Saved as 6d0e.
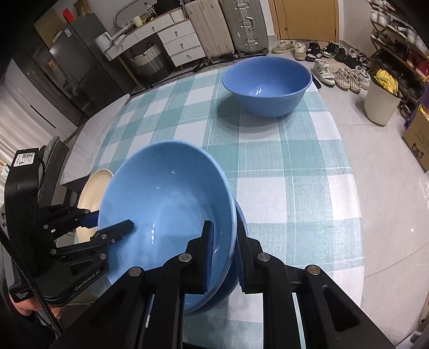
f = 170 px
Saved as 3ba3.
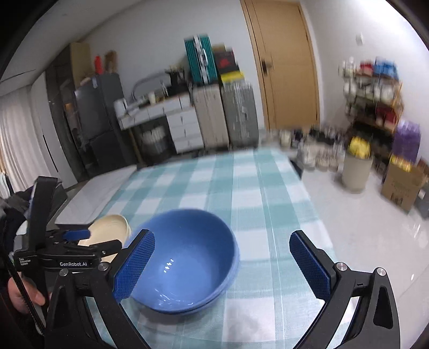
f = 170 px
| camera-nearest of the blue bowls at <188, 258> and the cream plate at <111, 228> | the blue bowls |
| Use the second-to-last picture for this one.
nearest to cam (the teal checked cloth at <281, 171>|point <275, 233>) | point <275, 233> |
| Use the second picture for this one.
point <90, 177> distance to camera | 208.9 centimetres |
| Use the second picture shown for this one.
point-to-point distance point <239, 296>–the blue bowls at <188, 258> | 11.1 centimetres |
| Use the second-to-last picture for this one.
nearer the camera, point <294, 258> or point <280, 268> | point <280, 268> |
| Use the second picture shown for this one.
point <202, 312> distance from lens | 20.2 centimetres |
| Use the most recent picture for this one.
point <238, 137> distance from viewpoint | 180.1 centimetres |
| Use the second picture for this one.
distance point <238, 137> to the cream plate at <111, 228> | 164.7 centimetres |
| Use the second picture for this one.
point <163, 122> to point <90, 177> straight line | 154.6 centimetres |
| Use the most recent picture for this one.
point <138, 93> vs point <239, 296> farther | point <138, 93> |
